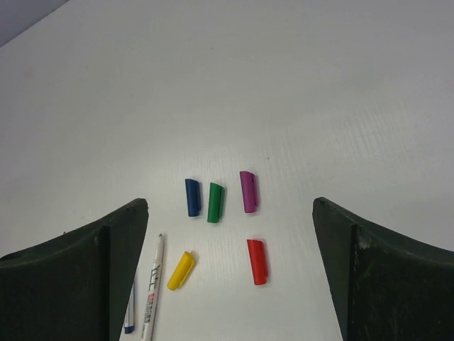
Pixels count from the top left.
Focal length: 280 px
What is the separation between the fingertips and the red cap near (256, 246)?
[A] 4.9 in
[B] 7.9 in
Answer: A
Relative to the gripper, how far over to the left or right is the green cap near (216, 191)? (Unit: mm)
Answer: Left: 14 mm.
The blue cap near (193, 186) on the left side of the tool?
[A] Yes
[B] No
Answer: A
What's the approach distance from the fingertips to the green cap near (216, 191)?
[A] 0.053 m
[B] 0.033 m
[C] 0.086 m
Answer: C
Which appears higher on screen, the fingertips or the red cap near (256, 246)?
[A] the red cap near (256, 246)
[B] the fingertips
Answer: B
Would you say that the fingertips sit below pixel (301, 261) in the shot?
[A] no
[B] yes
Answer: A
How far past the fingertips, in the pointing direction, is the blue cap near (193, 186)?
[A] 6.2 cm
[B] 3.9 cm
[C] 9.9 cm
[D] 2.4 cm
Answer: C
